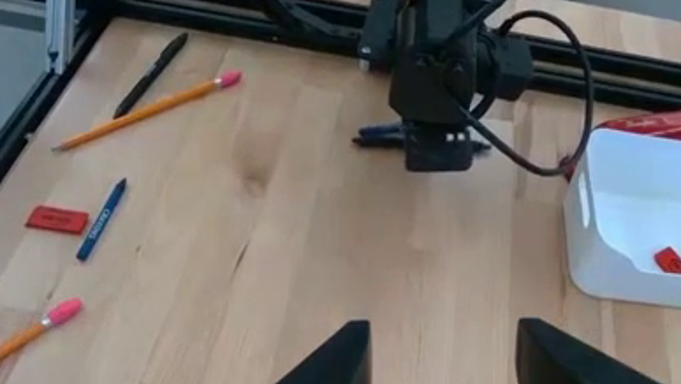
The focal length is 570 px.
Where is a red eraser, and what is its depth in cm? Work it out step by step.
Pixel: (50, 217)
Edge pixels: (29, 215), (87, 224)
Apparent size = √((87 − 29)² + (224 − 215)²) = 59 px
Actual size ≈ 5.1 cm
Depth = focal length × actual size / apparent size = 570 × 5.1 / 59 = 49.3 cm
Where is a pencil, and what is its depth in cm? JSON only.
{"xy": [60, 314], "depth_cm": 44.9}
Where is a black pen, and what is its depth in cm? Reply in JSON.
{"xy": [178, 41], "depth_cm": 64.1}
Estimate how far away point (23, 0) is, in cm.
65.7
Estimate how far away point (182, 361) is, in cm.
44.5
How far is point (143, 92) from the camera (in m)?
0.596
